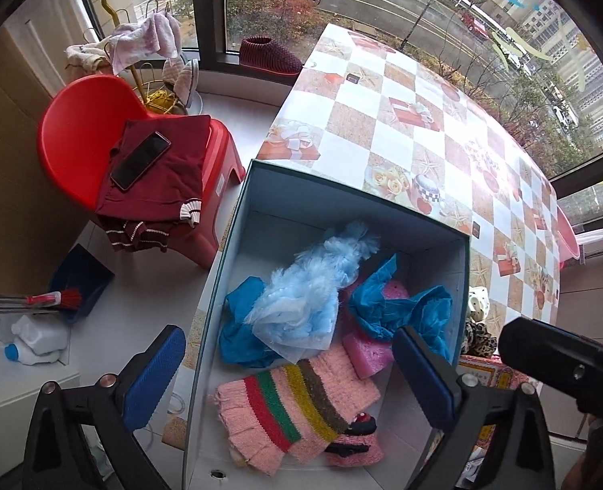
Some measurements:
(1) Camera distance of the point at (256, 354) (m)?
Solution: About 0.179 metres from the camera.
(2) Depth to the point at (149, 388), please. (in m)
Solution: I'd estimate 0.065 metres.
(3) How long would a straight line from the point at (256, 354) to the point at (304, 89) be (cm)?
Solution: Best guess: 33.6 centimetres.
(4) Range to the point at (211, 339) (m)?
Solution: Its depth is about 0.158 metres.
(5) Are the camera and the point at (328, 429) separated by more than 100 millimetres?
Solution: Yes
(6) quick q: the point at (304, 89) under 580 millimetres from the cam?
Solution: Yes
